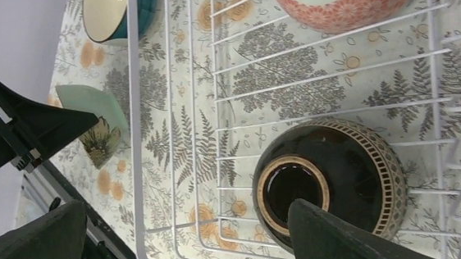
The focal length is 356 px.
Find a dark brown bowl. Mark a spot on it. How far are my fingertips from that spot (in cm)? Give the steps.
Where the fingertips would meet: pixel (186, 207), depth ≈ 14.9 cm
Dark brown bowl: pixel (362, 168), depth ≈ 22.4 cm
Forward = object depth - fingertip depth = 22.4 - 14.9 = 7.5 cm
Right of the fingertips ≈ 11.1 cm
Down from the fingertips ≈ -1.5 cm
Total distance = sqrt(forward^2 + right^2 + down^2) = sqrt(7.5^2 + 11.1^2 + (-1.5)^2) = 13.5 cm
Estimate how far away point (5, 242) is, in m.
0.10
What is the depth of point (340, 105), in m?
0.30
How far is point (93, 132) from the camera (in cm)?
42.4
